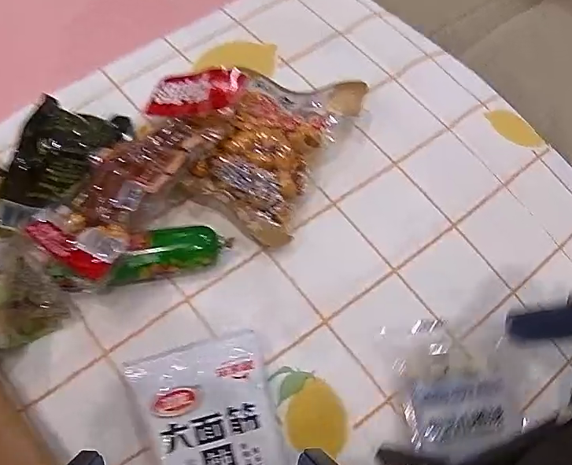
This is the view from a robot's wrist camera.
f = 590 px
how far is it the spot at pixel x=49, y=298 to the spot at pixel x=335, y=269
Use inches. A rough figure will do.
Answer: roughly 6 in
At what distance from the camera does the spot at pixel x=24, y=234 appear, in inches? A rough figure will do.
Answer: roughly 11 in
What's the straight distance from the spot at pixel x=24, y=234 over to the spot at pixel x=0, y=437, in inches? A rough figure will do.
Answer: roughly 5 in
For my depth test, please say which of the spot at pixel x=444, y=36 and the spot at pixel x=134, y=103 is the farther object.
Answer: the spot at pixel x=444, y=36
For the spot at pixel x=271, y=78 and the spot at pixel x=335, y=269, which is farther from the camera?
Answer: the spot at pixel x=271, y=78
what depth is the spot at pixel x=0, y=437 at
Use inches. A rough figure will do.
Answer: roughly 7 in
How far is it from the spot at pixel x=271, y=78 over to the spot at pixel x=134, y=103, in inches? A rough figure will do.
Answer: roughly 3 in
Range to the spot at pixel x=49, y=298, in inches? A rough figure will do.
Answer: roughly 10 in
